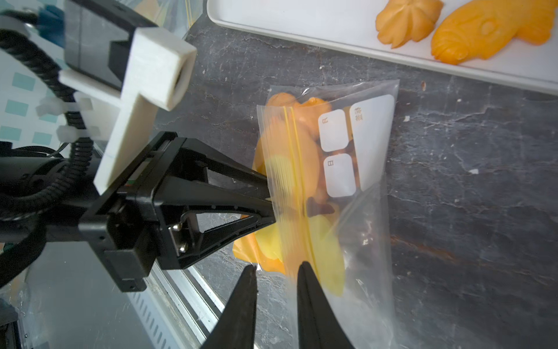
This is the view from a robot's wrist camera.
The end effector reaches the ziploc bag at <324, 142> with its fingertips after moving 2in right, 1in up and 4in forward.
The TCP reaches the white tray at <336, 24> after a tool-frame translation of 2in right, 5in up and 6in forward.
